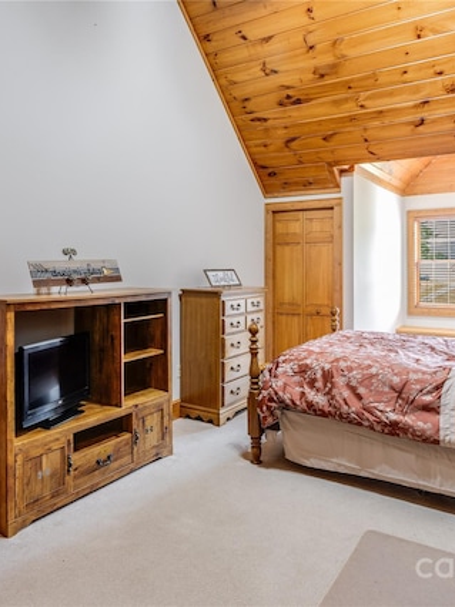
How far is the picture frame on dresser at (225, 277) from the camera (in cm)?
469.9
